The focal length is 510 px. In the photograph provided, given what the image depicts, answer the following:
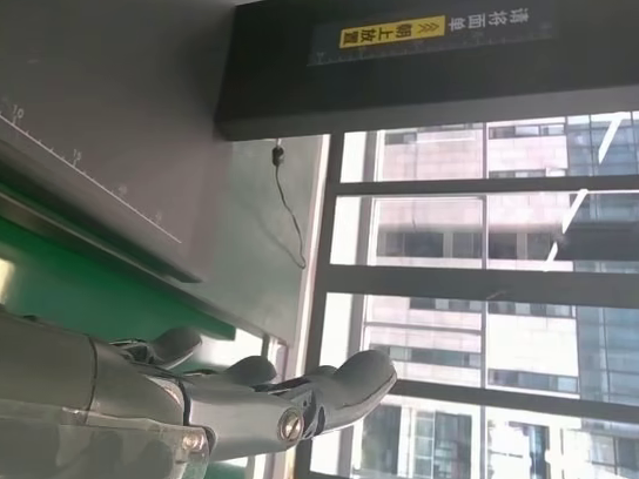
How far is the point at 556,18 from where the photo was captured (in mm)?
415

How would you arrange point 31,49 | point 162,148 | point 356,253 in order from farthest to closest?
point 356,253, point 162,148, point 31,49

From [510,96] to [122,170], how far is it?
29.8 centimetres

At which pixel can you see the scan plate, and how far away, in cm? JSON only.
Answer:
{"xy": [54, 69], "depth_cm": 28.4}

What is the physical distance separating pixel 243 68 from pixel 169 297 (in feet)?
0.801

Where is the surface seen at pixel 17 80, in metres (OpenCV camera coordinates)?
(-0.166, -0.088, 0.259)

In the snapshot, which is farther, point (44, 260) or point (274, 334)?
point (274, 334)

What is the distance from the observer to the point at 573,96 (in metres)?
0.398

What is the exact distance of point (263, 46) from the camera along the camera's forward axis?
1.614ft

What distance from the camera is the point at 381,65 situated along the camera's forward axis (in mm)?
449

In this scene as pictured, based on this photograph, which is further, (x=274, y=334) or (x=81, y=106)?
(x=274, y=334)

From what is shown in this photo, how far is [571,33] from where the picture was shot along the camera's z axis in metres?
0.408

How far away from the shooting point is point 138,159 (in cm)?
36.4

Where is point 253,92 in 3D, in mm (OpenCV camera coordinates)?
(-64, -140, 476)

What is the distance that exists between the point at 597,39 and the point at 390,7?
16.8 cm

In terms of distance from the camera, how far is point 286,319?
30.77 inches

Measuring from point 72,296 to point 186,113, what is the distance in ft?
0.594

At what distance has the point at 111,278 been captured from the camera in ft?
1.395
